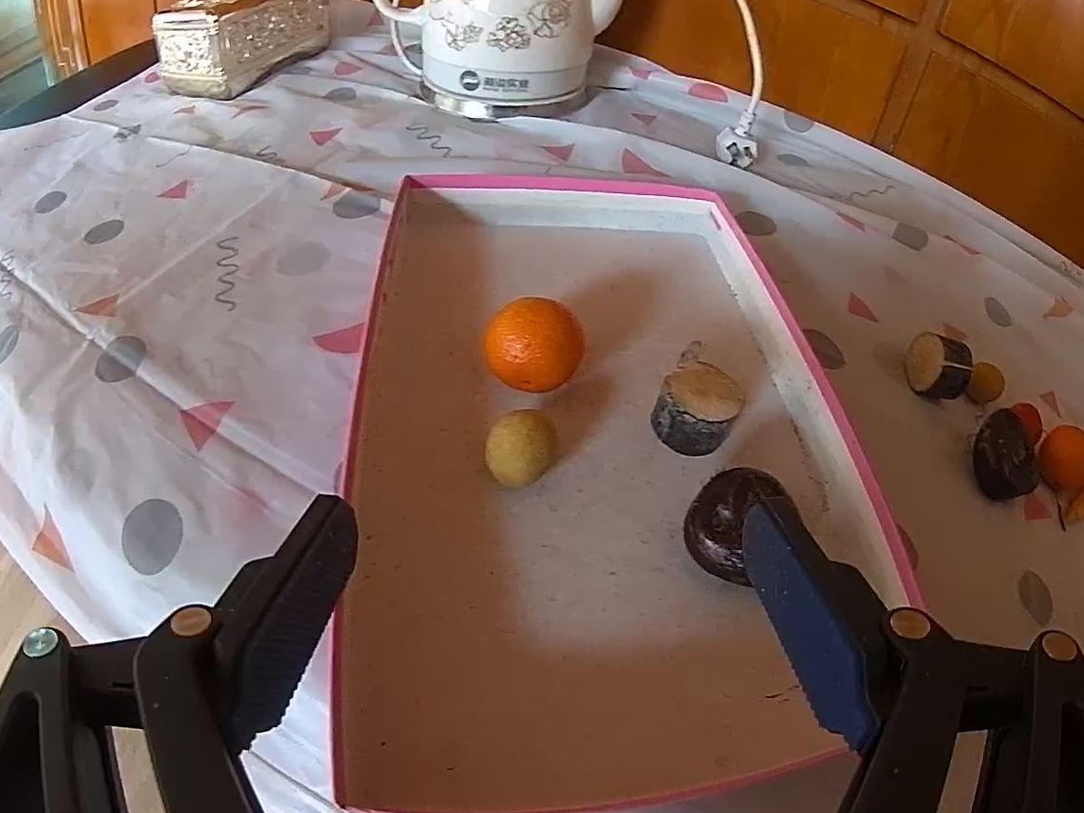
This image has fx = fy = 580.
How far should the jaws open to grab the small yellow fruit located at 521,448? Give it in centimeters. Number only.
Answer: 2.8
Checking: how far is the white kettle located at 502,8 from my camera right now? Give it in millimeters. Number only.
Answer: 391
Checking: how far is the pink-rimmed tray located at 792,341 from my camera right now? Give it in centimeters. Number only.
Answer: 25.3
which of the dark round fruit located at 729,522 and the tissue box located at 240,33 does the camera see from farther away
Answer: tissue box
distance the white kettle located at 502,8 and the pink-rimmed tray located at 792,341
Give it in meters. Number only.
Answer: 0.327
